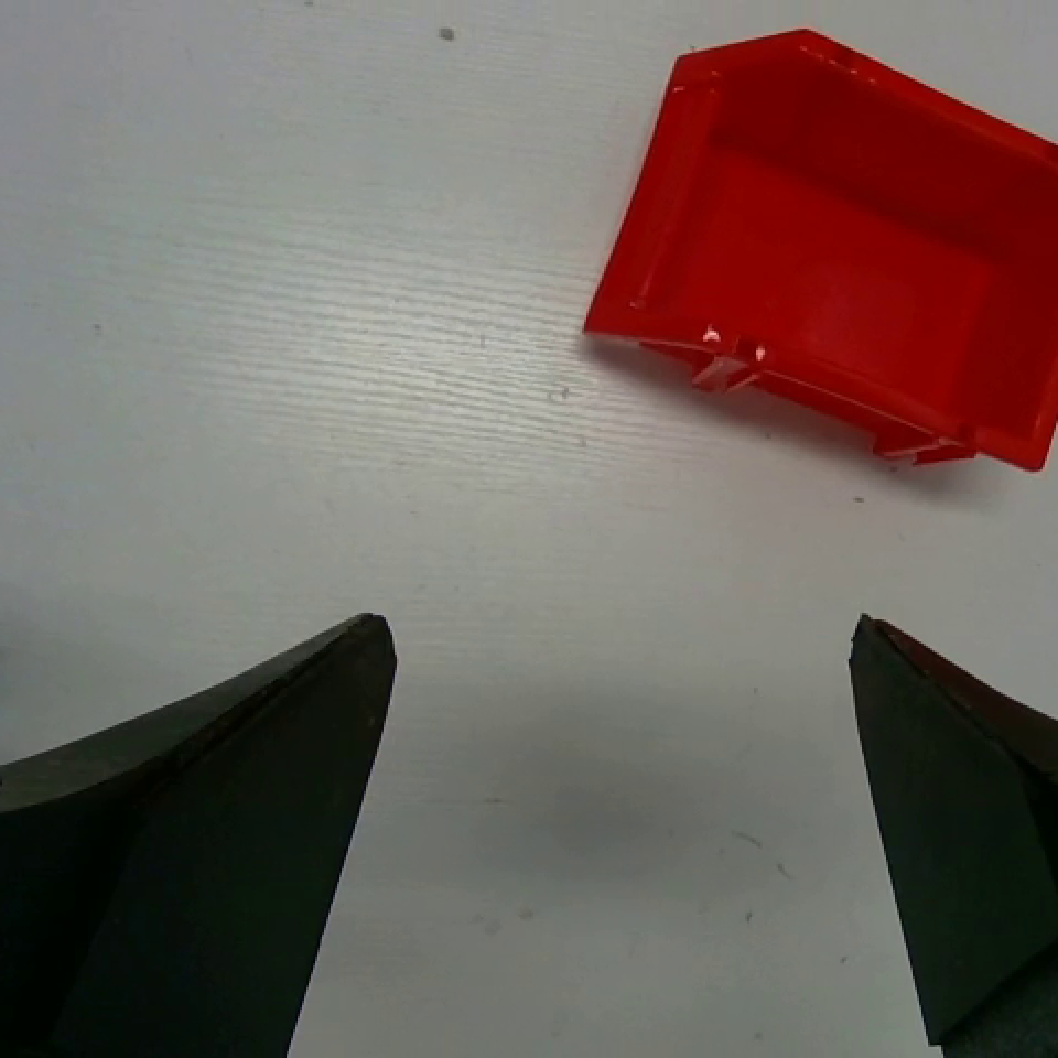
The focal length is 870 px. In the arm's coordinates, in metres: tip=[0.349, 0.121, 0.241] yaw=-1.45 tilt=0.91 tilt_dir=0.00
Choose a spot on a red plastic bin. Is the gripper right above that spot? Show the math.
Red plastic bin: pixel (845, 241)
Going straight down, the gripper lands at: (569, 584)
Error right in the image ≈ 0.124 m
Error up in the image ≈ 0.155 m
Image right, in the arm's axes = (cos(yaw), sin(yaw)) = (cos(-1.45), sin(-1.45)) = (0.121, -0.993)
Image up, in the arm's axes = (-sin(yaw), cos(yaw)) = (0.993, 0.121)
Move = error right · image right + error up · image up = 0.124 · (0.121, -0.993) + 0.155 · (0.993, 0.121) = (0.169, -0.104) m
Target = tip + move = (0.349, 0.121) + (0.169, -0.104) = (0.518, 0.017) m
Distance to move = √(0.169² + (-0.104)²) = 0.198 m
Lined up (within 0.02 m)? 0.198 ≥ 0.02, so no
